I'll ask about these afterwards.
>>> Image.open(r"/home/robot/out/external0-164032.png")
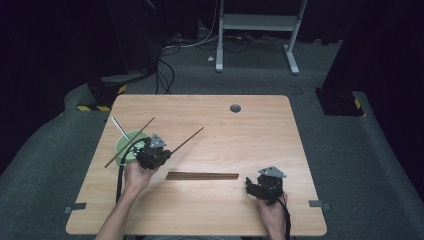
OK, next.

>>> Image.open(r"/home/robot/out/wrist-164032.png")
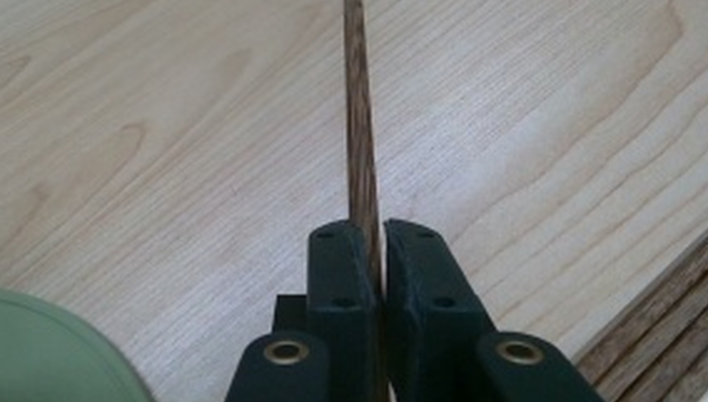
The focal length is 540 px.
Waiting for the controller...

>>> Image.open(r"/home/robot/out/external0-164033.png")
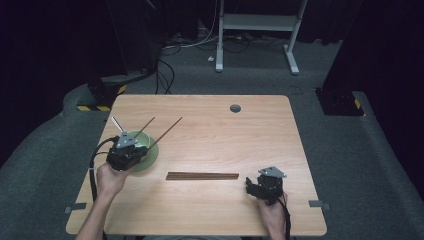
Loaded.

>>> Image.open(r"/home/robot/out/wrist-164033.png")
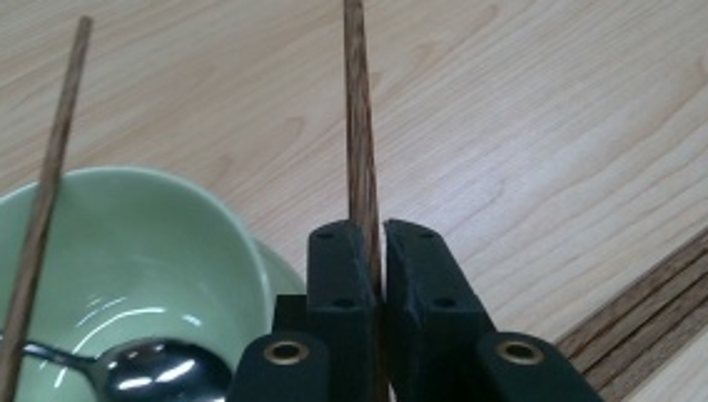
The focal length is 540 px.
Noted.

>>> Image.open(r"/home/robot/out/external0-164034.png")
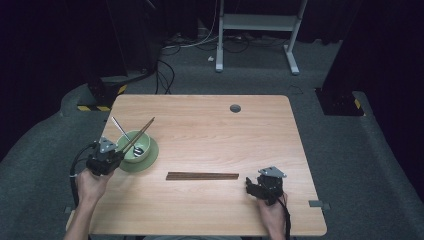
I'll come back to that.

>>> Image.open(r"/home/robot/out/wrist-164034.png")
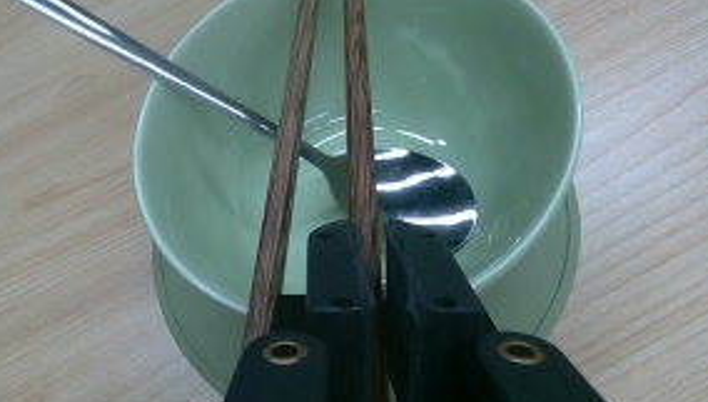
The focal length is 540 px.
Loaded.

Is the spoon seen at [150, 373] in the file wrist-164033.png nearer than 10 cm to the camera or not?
No
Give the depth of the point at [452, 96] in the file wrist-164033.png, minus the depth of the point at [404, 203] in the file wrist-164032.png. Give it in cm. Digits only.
10.3
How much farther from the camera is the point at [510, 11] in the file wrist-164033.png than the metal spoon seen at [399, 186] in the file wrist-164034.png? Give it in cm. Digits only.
13.8
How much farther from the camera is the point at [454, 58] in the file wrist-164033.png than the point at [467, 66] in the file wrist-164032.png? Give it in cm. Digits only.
9.2
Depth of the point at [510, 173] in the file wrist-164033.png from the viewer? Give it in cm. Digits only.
25.6
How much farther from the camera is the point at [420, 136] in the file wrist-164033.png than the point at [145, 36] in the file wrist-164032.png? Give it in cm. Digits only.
5.1
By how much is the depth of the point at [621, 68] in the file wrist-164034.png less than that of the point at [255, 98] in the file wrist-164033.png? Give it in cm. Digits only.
6.0
